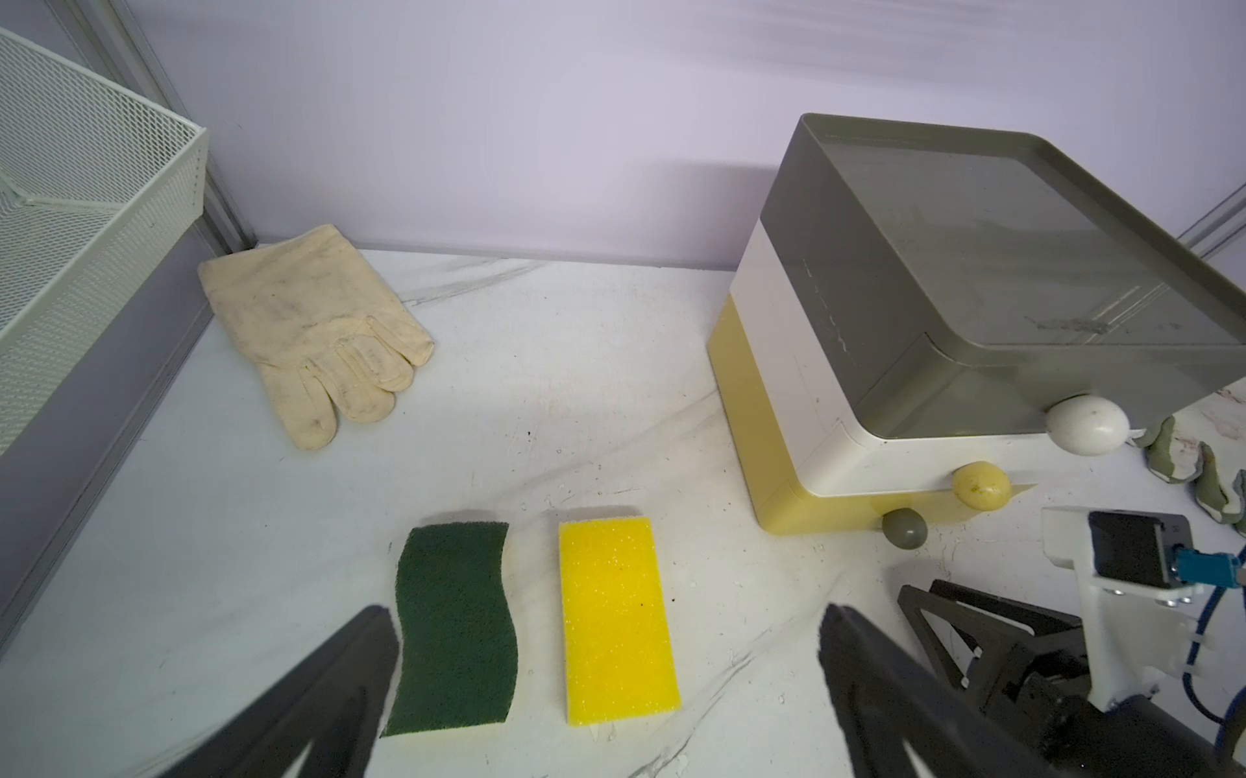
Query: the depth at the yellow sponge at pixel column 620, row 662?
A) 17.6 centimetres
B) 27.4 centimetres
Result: B
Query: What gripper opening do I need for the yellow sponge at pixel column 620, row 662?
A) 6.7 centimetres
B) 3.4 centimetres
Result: A
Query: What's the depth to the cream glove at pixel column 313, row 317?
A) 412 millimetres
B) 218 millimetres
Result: A
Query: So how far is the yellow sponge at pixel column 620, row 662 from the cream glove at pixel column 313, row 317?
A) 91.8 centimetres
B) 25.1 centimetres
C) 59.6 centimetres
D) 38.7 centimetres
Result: D
